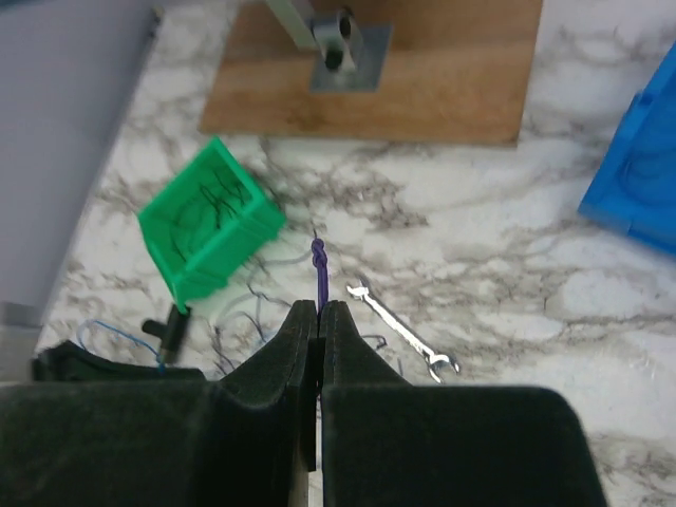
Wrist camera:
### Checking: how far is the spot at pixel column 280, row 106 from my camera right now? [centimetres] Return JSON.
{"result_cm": 55.7}

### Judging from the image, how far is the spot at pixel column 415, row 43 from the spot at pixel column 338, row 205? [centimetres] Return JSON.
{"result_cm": 22.0}

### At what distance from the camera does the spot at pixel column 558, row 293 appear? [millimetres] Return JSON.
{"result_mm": 389}

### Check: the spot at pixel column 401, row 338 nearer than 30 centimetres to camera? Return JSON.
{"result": false}

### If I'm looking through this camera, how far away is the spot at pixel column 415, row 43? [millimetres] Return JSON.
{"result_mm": 504}

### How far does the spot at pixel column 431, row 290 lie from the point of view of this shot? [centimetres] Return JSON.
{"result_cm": 43.3}

